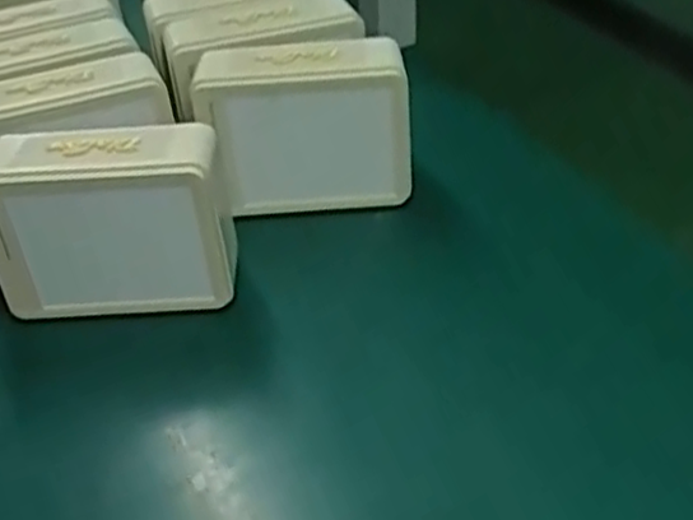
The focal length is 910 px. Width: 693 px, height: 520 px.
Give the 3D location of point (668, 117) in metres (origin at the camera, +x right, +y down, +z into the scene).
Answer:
(0.341, -0.150, 0.964)

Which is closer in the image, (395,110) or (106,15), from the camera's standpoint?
(395,110)

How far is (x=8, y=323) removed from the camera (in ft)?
1.926

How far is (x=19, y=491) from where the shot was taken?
64.3cm

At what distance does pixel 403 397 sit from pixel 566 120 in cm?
44.9

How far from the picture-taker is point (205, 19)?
2.039 ft

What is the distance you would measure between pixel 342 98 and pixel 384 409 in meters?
0.202

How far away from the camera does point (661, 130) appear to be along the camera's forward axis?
0.967 metres

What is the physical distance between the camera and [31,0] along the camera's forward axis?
2.190 ft

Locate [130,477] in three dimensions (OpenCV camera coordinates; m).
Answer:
(-0.149, 0.150, 0.624)

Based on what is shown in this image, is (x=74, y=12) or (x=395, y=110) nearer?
(x=395, y=110)

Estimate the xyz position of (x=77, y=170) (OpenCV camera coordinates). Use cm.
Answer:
(-15.0, -5.0, 50.9)

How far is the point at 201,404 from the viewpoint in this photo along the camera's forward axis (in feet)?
1.926

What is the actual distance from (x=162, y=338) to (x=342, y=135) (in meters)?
0.172

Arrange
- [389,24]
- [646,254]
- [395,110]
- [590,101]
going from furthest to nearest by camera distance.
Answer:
[590,101] → [389,24] → [646,254] → [395,110]

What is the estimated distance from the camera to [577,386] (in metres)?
0.644

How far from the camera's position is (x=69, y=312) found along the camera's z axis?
1.842 ft

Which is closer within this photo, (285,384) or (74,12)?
(285,384)

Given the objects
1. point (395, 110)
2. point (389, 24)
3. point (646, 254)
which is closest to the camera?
point (395, 110)

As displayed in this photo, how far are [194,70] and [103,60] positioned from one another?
0.207 ft

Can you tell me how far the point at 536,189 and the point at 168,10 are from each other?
0.291 meters

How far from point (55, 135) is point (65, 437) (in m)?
0.220

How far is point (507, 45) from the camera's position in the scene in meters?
0.858
